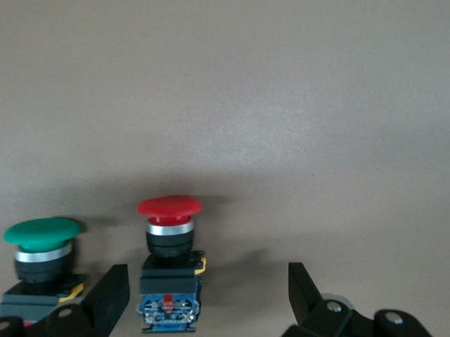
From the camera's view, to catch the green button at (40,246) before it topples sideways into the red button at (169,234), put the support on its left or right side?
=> right
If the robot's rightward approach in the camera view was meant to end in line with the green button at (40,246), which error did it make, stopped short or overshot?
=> overshot
